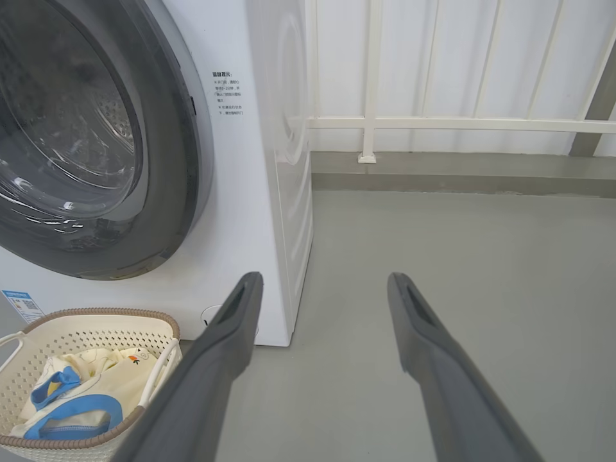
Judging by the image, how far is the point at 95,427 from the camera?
0.423 metres

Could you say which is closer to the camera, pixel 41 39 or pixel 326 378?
pixel 41 39

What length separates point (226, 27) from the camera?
12.46 inches

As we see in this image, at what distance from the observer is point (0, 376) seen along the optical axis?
470 mm

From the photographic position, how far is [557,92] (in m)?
1.040

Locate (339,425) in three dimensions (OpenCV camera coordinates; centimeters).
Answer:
(4.8, 30.0, 49.2)

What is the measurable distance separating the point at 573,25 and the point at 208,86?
119.2cm

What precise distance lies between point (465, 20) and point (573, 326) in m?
0.926

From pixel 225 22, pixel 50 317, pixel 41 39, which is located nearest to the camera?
pixel 225 22

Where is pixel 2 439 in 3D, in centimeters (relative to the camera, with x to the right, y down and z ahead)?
(-37.0, 25.2, 37.0)

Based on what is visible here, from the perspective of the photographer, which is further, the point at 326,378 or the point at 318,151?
the point at 318,151

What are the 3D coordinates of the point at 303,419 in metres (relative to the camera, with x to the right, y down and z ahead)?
(-0.008, 0.296, 0.502)

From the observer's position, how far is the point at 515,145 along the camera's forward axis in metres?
1.221

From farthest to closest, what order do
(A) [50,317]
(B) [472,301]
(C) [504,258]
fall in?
(C) [504,258]
(B) [472,301]
(A) [50,317]

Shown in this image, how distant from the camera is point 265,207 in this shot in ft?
1.401

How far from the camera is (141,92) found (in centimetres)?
32.9

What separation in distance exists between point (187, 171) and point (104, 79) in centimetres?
17.2

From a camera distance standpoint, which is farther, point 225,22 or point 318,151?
point 318,151

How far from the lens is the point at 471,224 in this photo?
3.173 feet

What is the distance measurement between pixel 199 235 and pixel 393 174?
852 mm

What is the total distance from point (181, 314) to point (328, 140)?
0.905m

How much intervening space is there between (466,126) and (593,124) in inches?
16.79

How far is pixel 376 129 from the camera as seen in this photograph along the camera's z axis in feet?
4.132
